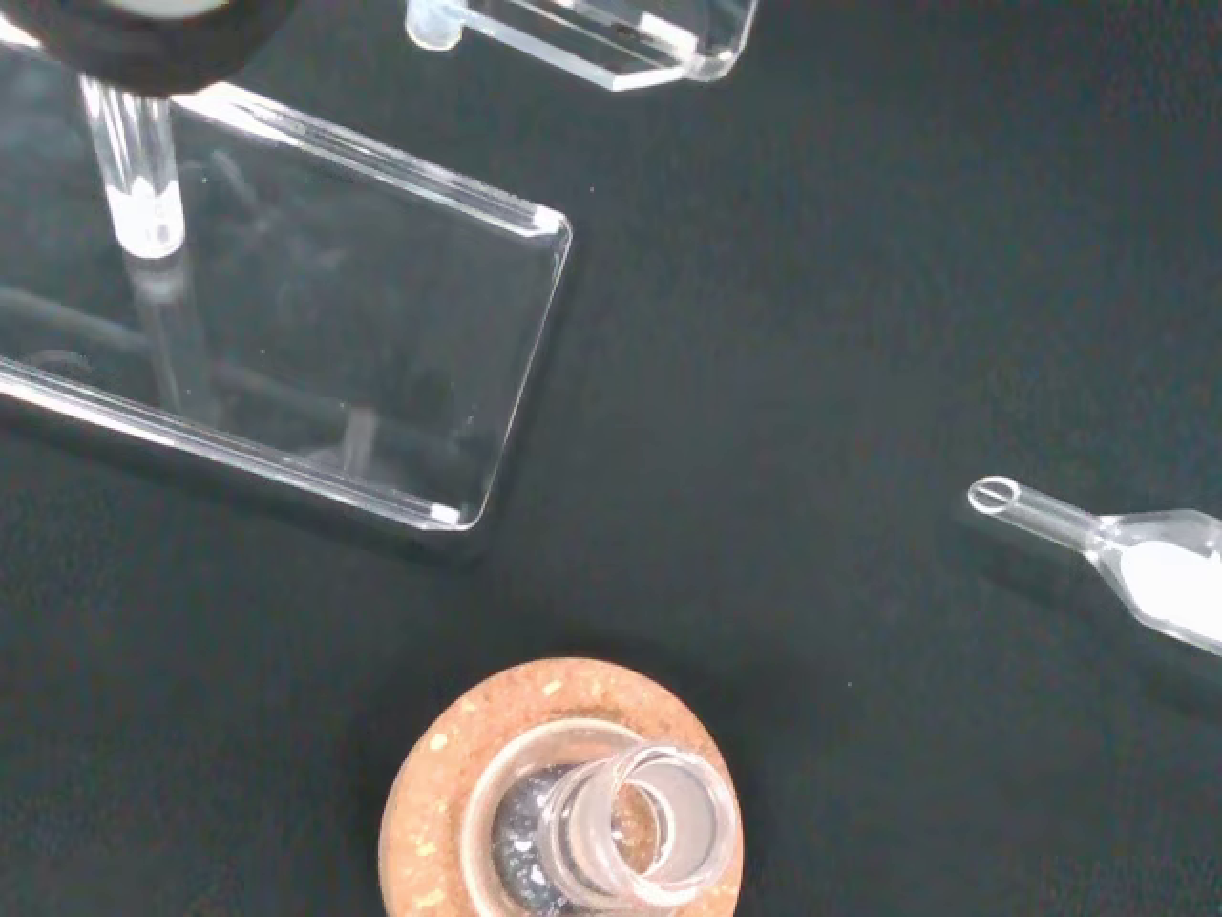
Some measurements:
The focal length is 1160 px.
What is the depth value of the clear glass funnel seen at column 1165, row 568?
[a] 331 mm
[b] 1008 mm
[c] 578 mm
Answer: [a] 331 mm
